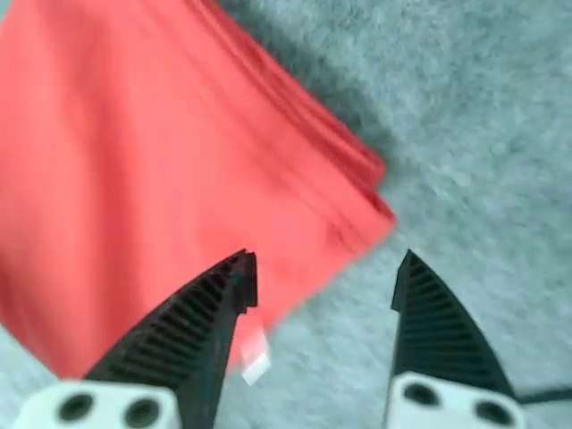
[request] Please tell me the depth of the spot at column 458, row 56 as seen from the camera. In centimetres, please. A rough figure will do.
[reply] 14 centimetres
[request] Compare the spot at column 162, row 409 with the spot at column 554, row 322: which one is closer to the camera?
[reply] the spot at column 162, row 409
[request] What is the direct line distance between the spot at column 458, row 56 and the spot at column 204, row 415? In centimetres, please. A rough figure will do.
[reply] 13 centimetres
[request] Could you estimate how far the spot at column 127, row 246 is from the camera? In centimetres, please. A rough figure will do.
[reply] 19 centimetres
